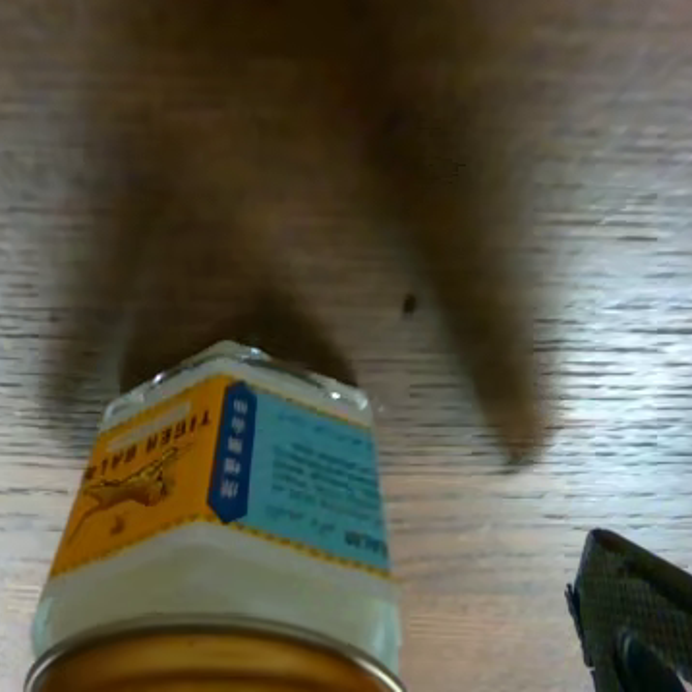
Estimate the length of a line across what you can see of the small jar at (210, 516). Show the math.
Physical span ~ 3.7 cm
Edge pixels: (70, 516), (383, 516)
Span in the image = 383 - 70 = 313 px
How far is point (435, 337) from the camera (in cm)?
8.8
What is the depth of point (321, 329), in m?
0.09
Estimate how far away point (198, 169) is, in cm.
7.4
